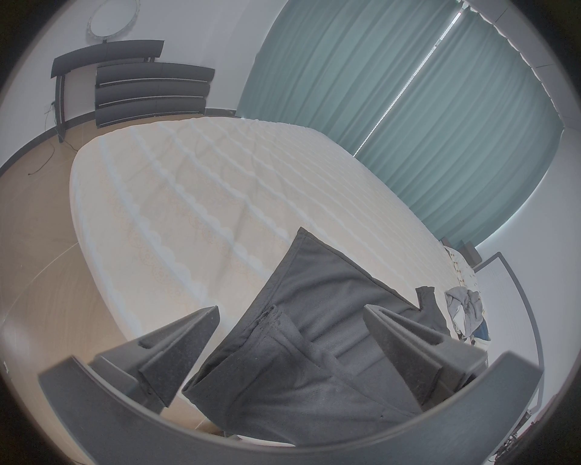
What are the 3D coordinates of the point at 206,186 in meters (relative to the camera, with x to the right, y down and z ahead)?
(-0.141, -0.079, 0.243)

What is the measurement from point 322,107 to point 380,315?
184.3cm

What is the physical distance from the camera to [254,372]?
12.0 cm

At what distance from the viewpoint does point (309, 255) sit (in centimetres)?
25.3

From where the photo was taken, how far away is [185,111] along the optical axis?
1.270 meters

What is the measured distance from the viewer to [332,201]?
1.375 feet

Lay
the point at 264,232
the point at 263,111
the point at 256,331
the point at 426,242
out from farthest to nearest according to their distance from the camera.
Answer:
1. the point at 263,111
2. the point at 426,242
3. the point at 264,232
4. the point at 256,331

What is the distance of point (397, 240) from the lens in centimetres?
50.0

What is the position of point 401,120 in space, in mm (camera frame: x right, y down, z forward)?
(1007, -1012, 1031)

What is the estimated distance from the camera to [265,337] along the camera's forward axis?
15.0cm

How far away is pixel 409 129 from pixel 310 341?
1.731m

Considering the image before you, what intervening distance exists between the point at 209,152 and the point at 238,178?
0.106 metres

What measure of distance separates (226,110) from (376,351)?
2.535 meters

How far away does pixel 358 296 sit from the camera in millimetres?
245

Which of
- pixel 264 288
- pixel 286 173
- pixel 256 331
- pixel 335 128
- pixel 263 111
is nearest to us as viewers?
pixel 256 331

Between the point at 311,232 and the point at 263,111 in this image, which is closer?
the point at 311,232

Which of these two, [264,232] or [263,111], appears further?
[263,111]

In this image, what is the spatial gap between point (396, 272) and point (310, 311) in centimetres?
31.5

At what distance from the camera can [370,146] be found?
1299 millimetres

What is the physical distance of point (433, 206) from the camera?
1.220 m

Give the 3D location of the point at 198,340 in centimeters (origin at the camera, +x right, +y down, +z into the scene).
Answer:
(-4.8, 5.7, 6.6)

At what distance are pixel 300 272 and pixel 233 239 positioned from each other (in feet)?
0.347

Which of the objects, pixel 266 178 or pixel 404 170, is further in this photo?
pixel 404 170
